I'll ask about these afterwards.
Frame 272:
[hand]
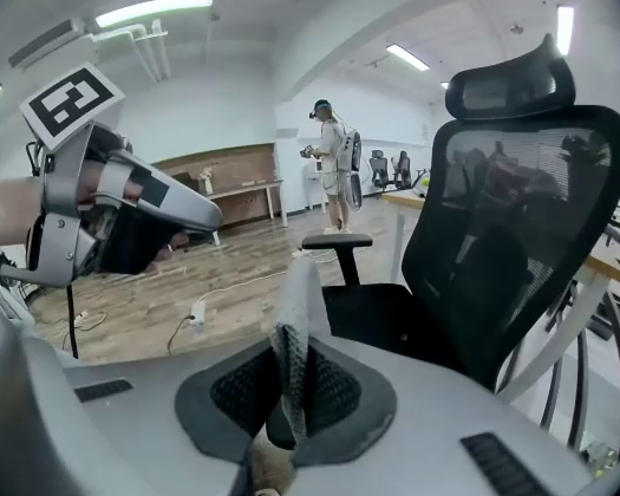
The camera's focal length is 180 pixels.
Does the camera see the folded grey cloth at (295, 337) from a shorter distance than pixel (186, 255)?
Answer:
Yep.
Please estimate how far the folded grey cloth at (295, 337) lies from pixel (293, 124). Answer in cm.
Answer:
348 centimeters.
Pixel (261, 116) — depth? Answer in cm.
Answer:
256 centimeters.
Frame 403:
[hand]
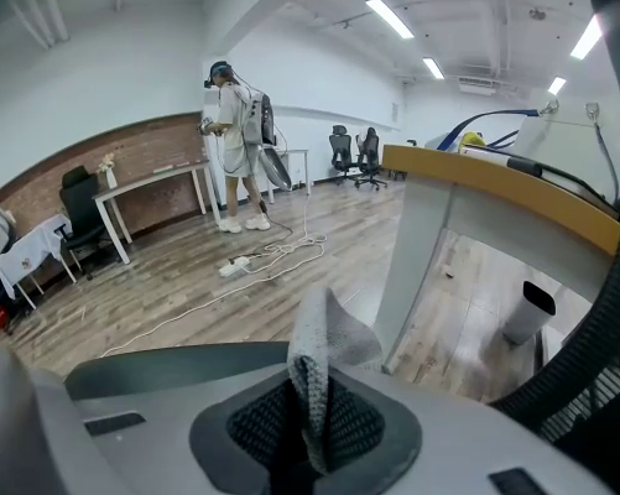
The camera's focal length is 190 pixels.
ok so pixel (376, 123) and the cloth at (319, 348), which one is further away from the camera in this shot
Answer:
Pixel (376, 123).
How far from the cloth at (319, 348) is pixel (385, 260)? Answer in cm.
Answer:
137 centimeters.
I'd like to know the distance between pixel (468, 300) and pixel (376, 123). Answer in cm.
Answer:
494 centimeters.
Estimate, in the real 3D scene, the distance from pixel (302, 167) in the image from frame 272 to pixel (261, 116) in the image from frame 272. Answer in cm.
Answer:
119 centimeters.
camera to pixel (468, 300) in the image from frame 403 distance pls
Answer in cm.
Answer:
91 centimeters.
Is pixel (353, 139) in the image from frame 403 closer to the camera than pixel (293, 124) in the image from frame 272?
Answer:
Nope.
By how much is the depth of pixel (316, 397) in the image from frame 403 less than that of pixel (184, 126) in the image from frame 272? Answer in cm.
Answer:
199 centimeters.
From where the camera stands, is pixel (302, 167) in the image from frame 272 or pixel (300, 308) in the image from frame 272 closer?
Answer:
Pixel (300, 308) in the image from frame 272.
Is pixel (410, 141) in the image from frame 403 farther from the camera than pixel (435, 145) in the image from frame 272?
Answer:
Yep.
